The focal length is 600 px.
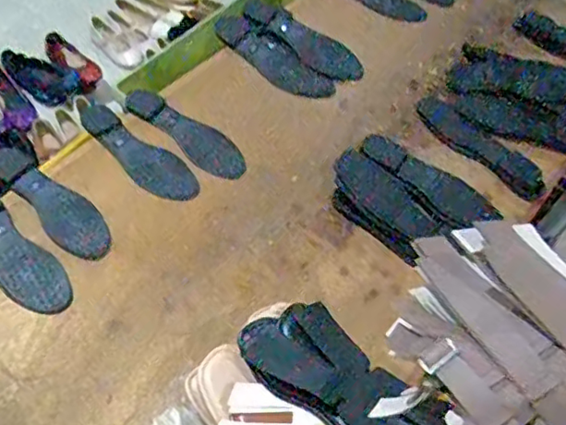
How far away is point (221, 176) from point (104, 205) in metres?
0.192

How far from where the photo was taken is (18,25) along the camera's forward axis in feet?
6.839

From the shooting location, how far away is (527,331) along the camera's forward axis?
485 millimetres

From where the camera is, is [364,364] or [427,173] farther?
[427,173]

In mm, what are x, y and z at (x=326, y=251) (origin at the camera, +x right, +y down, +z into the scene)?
(67, 61, 933)

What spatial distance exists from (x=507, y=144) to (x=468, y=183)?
5.62 inches

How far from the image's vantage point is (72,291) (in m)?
0.839

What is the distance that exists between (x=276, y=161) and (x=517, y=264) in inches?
23.04

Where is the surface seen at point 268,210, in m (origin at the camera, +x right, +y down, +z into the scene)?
(-0.024, -0.004, 0.965)

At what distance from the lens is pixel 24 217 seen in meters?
0.896

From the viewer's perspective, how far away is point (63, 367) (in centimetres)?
78.3

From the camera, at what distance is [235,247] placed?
3.026 feet

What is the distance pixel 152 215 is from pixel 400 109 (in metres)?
0.489

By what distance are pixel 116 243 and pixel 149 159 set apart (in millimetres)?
159

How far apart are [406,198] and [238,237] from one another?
293 millimetres

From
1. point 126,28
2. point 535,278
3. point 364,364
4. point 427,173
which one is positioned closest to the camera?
point 535,278

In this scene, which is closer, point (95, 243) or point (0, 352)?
point (0, 352)

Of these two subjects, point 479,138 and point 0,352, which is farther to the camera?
point 479,138

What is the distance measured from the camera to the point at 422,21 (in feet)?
4.410

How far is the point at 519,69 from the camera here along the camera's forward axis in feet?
4.166

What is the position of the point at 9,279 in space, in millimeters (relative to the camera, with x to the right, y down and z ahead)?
(-382, 94, 839)

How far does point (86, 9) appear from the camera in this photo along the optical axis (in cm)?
208.8

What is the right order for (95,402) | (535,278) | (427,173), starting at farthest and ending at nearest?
(427,173) → (95,402) → (535,278)
